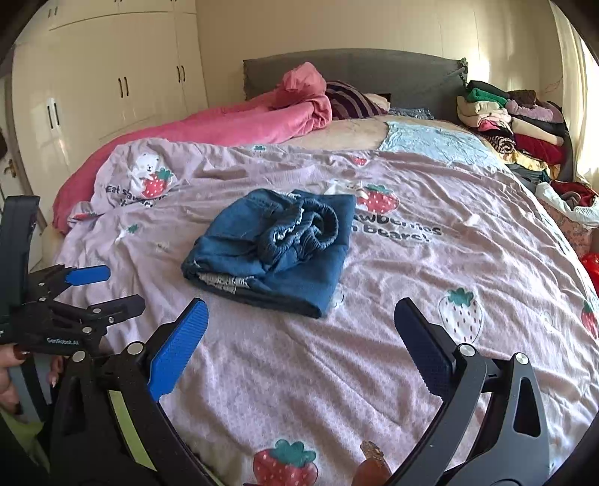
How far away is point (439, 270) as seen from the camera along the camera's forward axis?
0.255 metres

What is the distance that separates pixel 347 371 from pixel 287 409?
0.062m

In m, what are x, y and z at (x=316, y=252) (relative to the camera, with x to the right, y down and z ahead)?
(0.022, 0.017, 0.279)

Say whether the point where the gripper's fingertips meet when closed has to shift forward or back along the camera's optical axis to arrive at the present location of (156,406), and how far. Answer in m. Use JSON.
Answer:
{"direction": "back", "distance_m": 0.089}

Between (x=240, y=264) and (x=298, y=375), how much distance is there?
13.1cm

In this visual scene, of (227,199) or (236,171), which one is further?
(236,171)

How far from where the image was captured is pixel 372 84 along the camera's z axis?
1567mm

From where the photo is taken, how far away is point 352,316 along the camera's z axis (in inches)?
8.55

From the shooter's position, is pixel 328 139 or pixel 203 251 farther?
pixel 328 139

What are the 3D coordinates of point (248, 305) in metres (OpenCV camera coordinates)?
(-0.056, 0.075, 0.244)

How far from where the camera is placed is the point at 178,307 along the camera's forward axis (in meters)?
0.243

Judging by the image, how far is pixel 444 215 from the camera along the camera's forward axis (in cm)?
35.0

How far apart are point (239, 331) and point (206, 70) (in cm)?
317.6

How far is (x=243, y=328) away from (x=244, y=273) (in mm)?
59

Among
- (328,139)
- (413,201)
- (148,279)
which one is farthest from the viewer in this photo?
(328,139)

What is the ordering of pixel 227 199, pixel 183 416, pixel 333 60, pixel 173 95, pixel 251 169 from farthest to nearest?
pixel 173 95, pixel 333 60, pixel 251 169, pixel 227 199, pixel 183 416

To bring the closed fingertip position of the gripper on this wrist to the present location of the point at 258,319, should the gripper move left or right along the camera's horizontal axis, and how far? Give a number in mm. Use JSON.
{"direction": "left", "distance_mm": 44}

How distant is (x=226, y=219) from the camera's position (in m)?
0.311

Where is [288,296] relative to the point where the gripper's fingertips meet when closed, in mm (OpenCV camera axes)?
(-11, 20, 91)

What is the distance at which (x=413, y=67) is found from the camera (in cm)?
134.5

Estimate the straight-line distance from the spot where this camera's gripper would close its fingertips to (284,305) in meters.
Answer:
0.104

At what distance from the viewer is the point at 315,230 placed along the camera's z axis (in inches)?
11.33

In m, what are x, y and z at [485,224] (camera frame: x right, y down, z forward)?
(0.337, -0.025, 0.315)

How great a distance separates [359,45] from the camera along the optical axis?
4.955 feet

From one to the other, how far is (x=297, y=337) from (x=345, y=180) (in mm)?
371

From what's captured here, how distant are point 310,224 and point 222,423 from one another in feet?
0.791

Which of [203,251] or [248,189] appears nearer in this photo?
[203,251]
